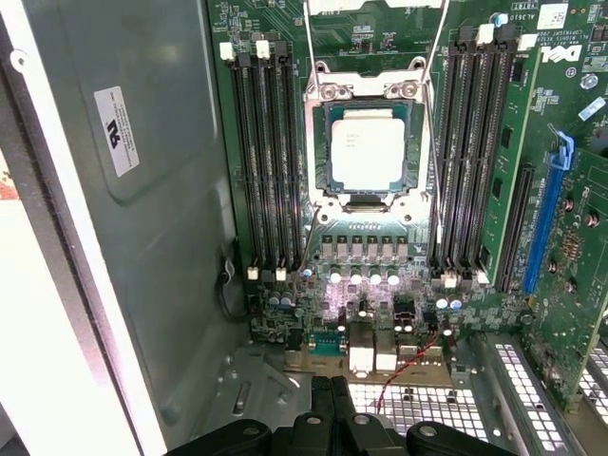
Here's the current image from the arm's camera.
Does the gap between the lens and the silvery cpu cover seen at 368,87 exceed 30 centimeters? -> No.
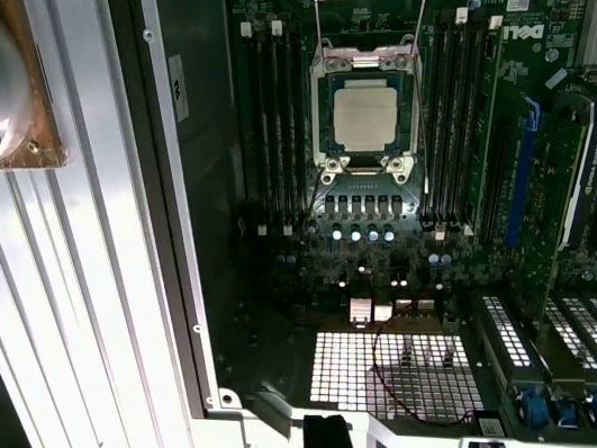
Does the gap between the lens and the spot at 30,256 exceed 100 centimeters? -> No.
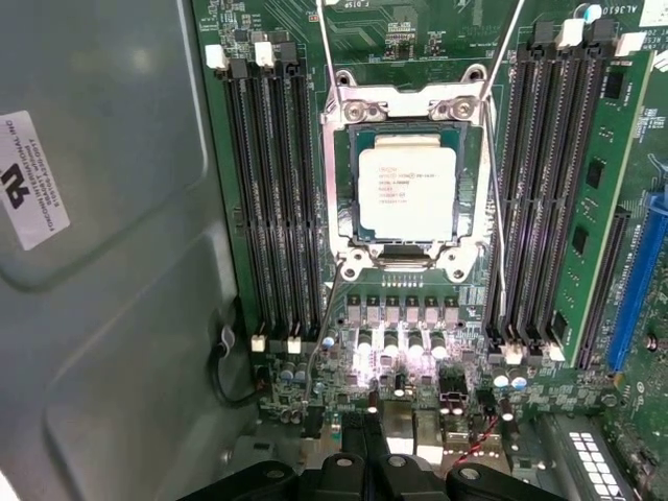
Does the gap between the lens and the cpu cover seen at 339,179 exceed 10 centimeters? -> Yes.
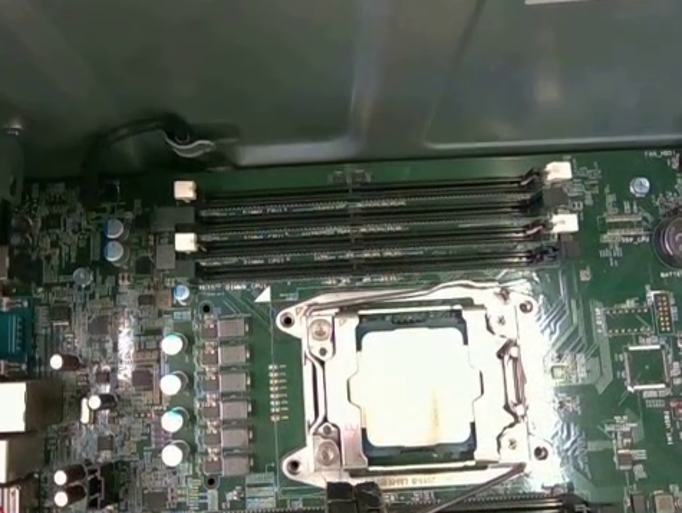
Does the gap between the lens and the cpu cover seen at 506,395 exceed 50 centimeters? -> No.
